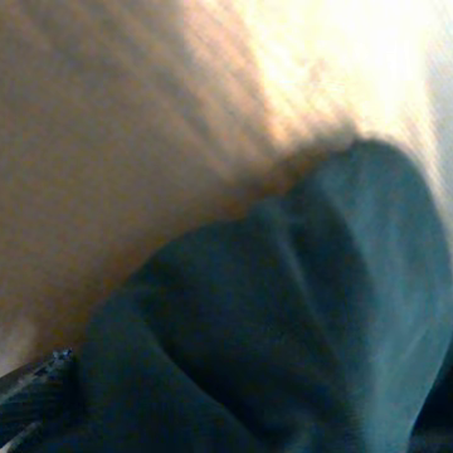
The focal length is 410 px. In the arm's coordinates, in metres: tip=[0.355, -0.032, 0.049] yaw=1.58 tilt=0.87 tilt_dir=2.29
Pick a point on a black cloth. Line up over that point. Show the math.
Black cloth: at (302, 329)
Going straight down, the gripper lands at: (220, 357)
Offset right in the image ≈ 0.022 m
Offset up in the image ≈ 0.007 m
Image right, in the arm's axes = (cos(yaw), sin(yaw)) = (cos(1.58), sin(1.58)) = (-0.009, 1.000)
Image up, in the arm's axes = (-sin(yaw), cos(yaw)) = (-1.000, -0.009)
Move = offset right × image right + offset up × image up = 0.022 × (-0.009, 1.000) + 0.007 × (-1.000, -0.009) = (-0.007, 0.022) m
Target = tip + move = (0.355, -0.032) + (-0.007, 0.022) = (0.348, -0.010) m
Distance to move = √((-0.007)² + 0.022²) = 0.023 m
Lined up before the move (within 0.02 m)? 0.023 ≥ 0.02, so no
